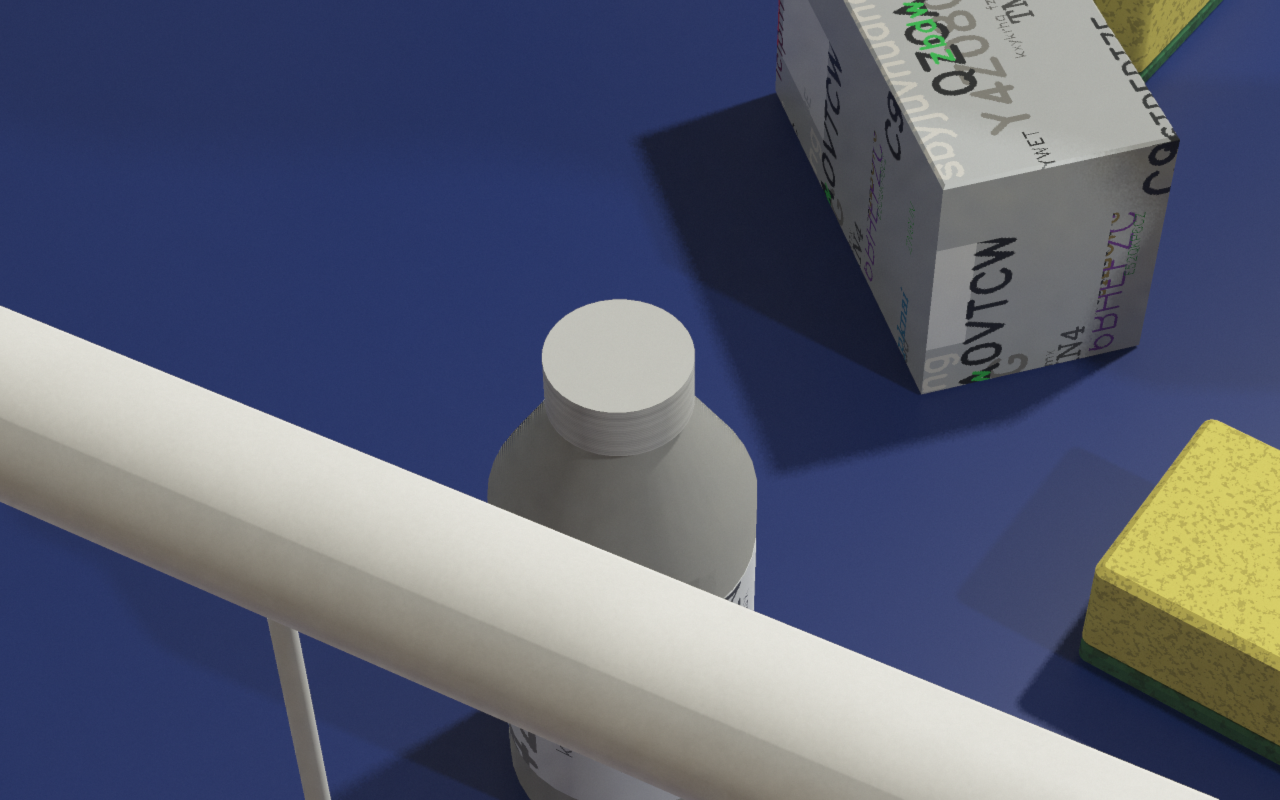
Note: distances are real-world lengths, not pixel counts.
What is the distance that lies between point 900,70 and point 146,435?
0.34 metres

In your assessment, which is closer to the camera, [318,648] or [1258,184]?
[318,648]

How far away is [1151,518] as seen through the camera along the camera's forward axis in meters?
0.59

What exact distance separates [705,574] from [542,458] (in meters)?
0.04

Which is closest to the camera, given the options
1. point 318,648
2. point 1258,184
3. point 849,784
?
point 849,784

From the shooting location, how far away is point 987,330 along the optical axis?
2.140 ft

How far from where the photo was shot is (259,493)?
33.2 centimetres

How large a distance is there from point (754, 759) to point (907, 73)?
0.35 meters

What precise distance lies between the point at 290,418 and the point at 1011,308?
19.0cm

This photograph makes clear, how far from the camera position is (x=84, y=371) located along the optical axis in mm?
345

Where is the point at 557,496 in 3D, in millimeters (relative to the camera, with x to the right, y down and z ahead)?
(-16, 19, 503)

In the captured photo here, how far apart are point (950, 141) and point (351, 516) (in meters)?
0.32

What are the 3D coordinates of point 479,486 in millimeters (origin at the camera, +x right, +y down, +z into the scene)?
(-41, 22, 646)

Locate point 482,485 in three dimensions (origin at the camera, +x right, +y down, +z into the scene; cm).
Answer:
(-4.0, 2.2, 64.7)

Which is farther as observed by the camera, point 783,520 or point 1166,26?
point 1166,26

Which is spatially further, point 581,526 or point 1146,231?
point 1146,231

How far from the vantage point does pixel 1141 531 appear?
589mm

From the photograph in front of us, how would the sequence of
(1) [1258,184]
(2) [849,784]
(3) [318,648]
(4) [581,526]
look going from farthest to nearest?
(1) [1258,184], (3) [318,648], (4) [581,526], (2) [849,784]

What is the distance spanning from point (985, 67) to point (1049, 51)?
0.02m

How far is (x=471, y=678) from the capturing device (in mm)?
323

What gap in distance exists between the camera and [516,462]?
514 millimetres

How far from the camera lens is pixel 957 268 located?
24.83 inches

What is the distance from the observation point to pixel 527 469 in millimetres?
509
